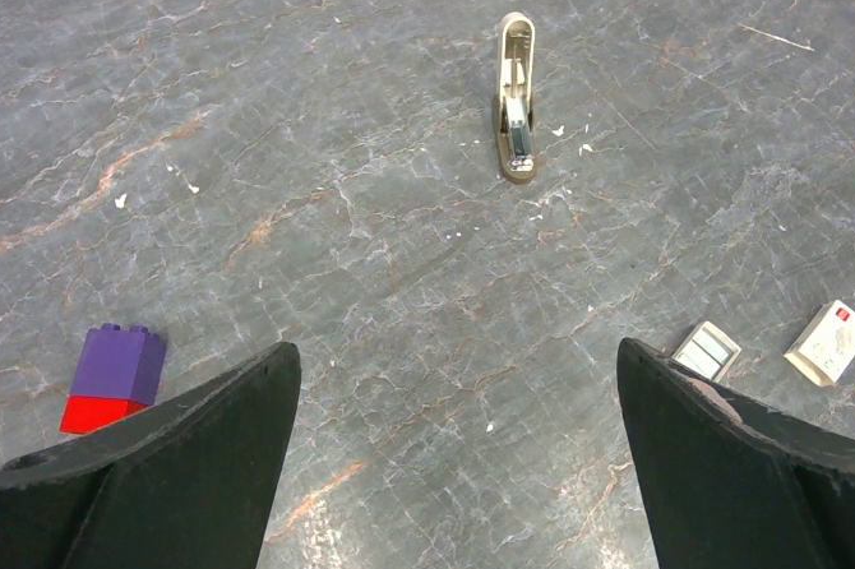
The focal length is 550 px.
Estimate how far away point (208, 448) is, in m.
0.10
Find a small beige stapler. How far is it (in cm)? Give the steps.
Pixel: (516, 97)
Edge pixels: (514, 12), (515, 181)
Span in the image = √((515 − 514)² + (181 − 12)²) = 169 px
True span ≈ 11.2 cm
Distance from the camera = focal length × true span / span in the image = 550 × 11.2 / 169 = 36.4 cm
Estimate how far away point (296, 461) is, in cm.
32.6
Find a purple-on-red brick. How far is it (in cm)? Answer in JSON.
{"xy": [115, 378], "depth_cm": 30.1}
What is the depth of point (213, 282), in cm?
35.7
